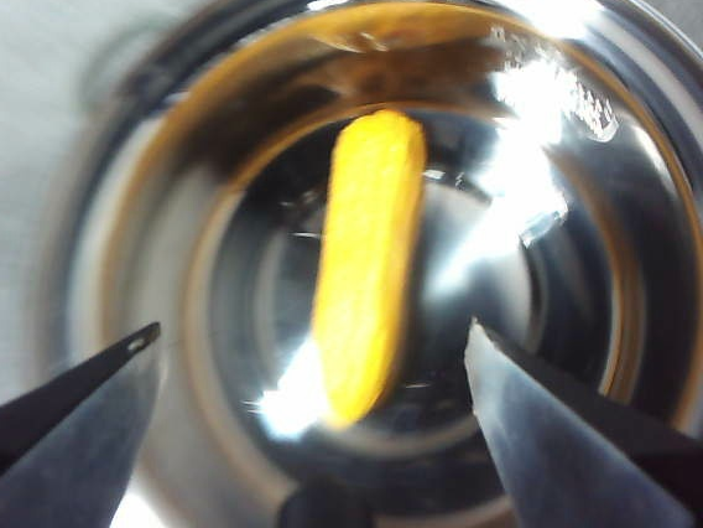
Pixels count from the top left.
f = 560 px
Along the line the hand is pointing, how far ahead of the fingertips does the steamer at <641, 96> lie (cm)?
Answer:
About 7.4 cm.
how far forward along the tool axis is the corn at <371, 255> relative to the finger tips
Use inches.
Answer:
3.5 in.
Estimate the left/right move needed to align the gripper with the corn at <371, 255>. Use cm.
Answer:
My estimate is 2.3 cm to the right.
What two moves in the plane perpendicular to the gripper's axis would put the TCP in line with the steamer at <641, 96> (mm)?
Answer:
Move the gripper 108 mm to the right and 46 mm up.
